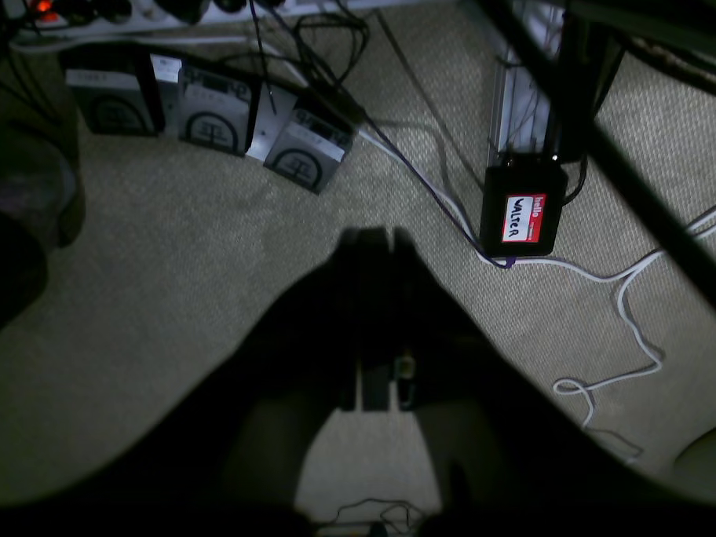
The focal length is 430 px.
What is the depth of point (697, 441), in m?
1.072
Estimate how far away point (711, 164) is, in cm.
65.2
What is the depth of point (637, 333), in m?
0.852
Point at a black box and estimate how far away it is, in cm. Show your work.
Pixel: (522, 211)
Endpoints: (518, 256), (528, 162)
Apparent span = √((528 - 518)² + (256 - 162)²) = 95 px
Physical span ≈ 13.7 cm
Distance = focal length × physical span / apparent span = 430 × 13.7 / 95 = 62.0 cm
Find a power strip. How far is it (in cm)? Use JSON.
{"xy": [149, 3], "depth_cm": 43.6}
